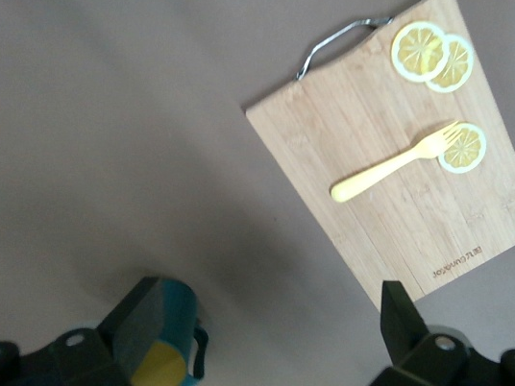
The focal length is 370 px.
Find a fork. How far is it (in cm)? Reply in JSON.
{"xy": [441, 140], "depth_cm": 40.1}
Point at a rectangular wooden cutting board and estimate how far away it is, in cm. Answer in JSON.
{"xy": [430, 223], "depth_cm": 45.0}
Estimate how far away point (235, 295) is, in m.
0.473
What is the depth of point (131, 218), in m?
0.421
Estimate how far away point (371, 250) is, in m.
0.454
